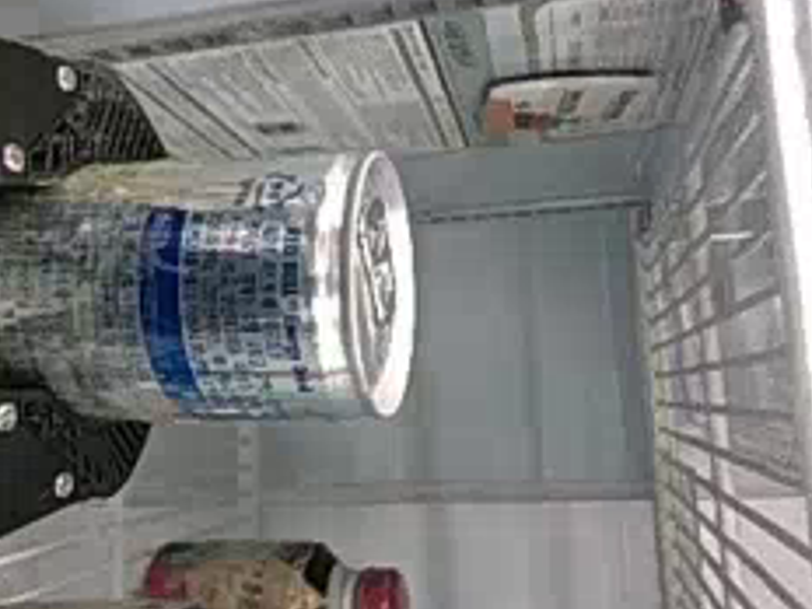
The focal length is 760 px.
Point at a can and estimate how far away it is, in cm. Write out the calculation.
Position in the image: (162, 288)
Edge pixels: (91, 169), (91, 411)
Size in the image = 411 - 169 = 242 px
Real size ≈ 4.7 cm
Depth = focal length × real size / size in the image = 760 × 4.7 / 242 = 14.8 cm
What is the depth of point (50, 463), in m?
0.143
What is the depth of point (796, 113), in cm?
17.0
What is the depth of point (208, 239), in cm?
13.8
